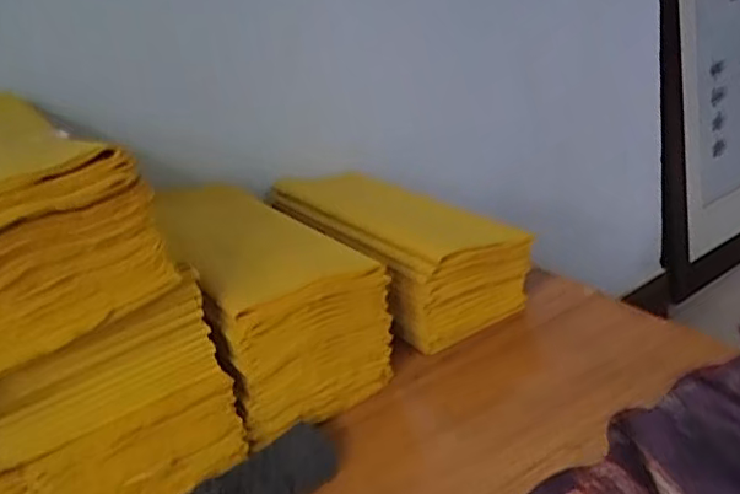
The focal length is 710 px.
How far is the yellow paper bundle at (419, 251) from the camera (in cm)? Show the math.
Endpoints: (268, 198), (524, 290)
True size ≈ 30.2 cm
Size in pixels = sqrt((524 - 268)^2 + (290 - 198)^2) = 272 px
Distance from the camera = focal length * true size / size in pixels = 710 * 30.2 / 272 = 78.8 cm
